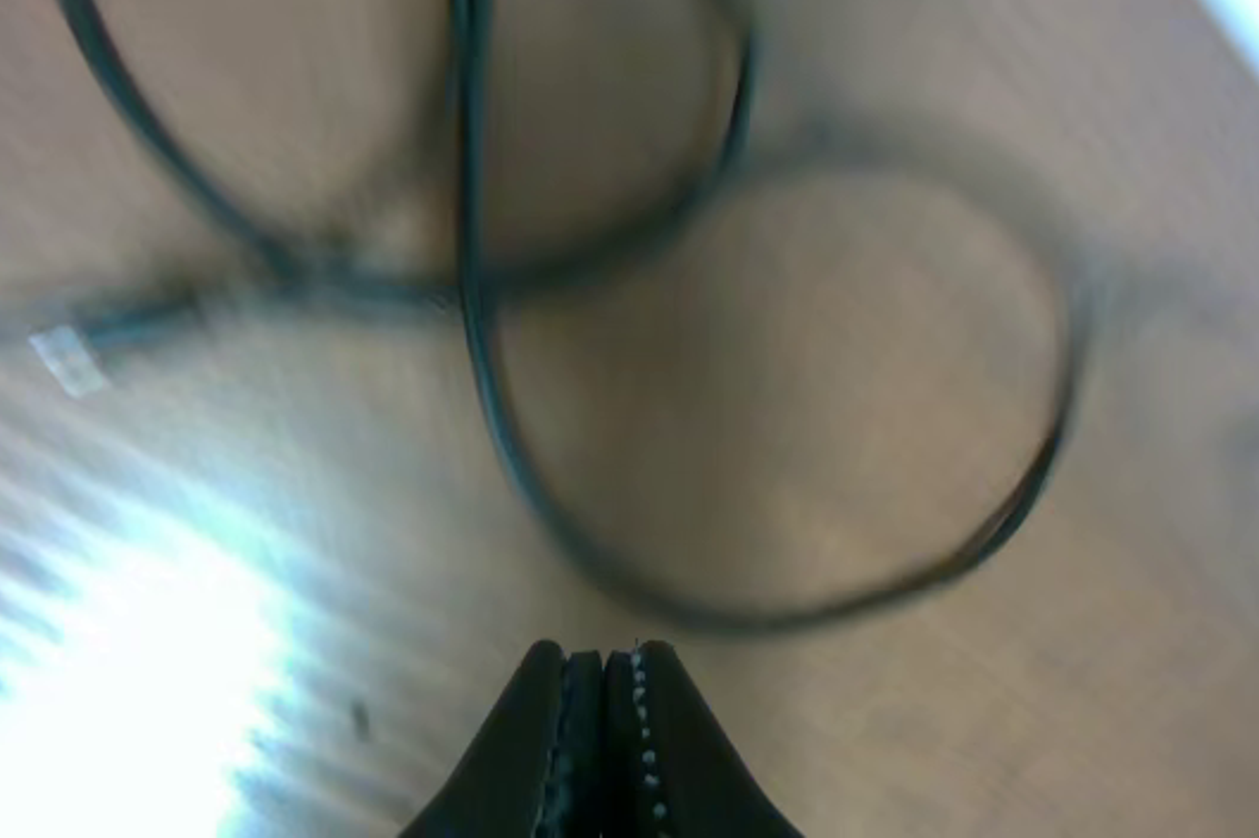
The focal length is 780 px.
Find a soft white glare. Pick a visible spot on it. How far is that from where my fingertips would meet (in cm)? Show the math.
Where the fingertips would meet: pixel (594, 685), depth ≈ 9.5 cm
Soft white glare: pixel (113, 746), depth ≈ 18.0 cm
Forward = object depth − fingertip depth = 18.0 − 9.5 = 8.5 cm
Right of the fingertips ≈ -11.4 cm
Down from the fingertips ≈ 4.5 cm
Total distance = √(forward² + right² + down²) = √(8.5² + (-11.4)² + 4.5²) = 14.9 cm
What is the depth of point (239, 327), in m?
0.174
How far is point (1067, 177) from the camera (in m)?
0.229
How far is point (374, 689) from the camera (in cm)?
19.6
